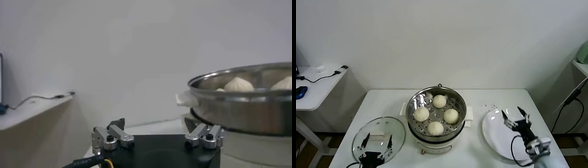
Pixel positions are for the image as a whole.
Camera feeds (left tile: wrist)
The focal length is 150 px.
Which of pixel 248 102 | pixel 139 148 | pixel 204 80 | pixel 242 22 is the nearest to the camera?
pixel 139 148

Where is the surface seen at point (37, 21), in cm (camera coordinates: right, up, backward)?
(-48.9, 28.6, -65.8)

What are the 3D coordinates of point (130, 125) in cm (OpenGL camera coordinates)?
(-8.2, -19.3, -71.7)

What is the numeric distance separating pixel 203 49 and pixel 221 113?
448 mm

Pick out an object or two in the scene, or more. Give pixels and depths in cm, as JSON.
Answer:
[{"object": "steamed baozi", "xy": [238, 84], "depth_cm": 41.1}, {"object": "steamer", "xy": [242, 107], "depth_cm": 24.2}]

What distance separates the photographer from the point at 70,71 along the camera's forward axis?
68.7 cm

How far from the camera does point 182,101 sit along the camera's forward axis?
1.098ft

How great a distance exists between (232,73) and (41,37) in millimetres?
791

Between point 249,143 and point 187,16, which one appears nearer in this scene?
point 249,143

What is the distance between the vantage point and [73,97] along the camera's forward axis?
0.707 m

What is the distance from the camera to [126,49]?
2.174ft

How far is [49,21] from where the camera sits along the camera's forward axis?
657 millimetres

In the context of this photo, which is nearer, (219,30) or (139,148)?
(139,148)

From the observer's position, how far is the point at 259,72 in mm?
431

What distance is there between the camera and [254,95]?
0.229 metres

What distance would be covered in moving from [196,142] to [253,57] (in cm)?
67.4

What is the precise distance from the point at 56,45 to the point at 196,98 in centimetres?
65.8

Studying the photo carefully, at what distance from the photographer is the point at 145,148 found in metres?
0.149
